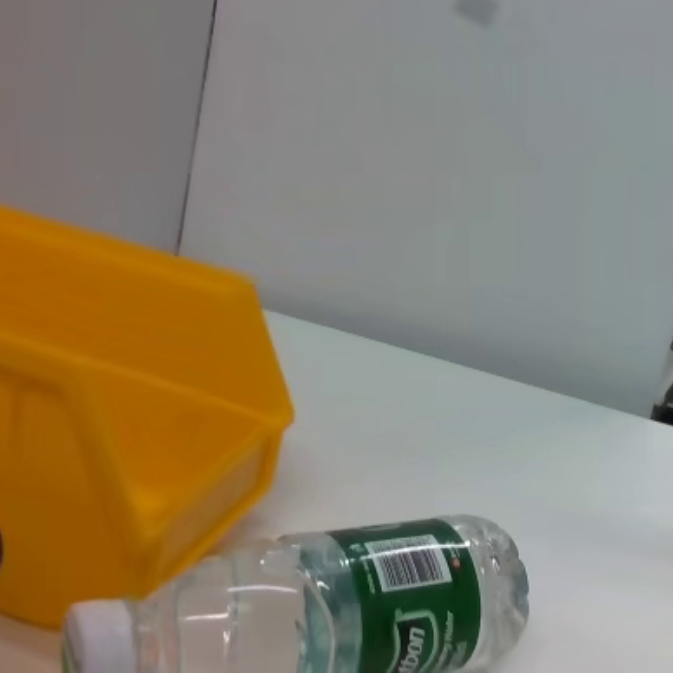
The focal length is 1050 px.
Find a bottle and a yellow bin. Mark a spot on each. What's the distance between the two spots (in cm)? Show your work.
Bottle: at (337, 601), depth ≈ 38.8 cm
Yellow bin: at (71, 394), depth ≈ 37.4 cm
Difference across the image ≈ 12.0 cm
Depth difference = 38.8 - 37.4 = 1.4 cm
Total distance = √(difference across the image² + depth difference²) = √(12.0² + 1.4²) = 12.1 cm
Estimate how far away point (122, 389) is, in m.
0.517
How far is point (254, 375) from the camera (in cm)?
50.2
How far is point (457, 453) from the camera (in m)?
0.653
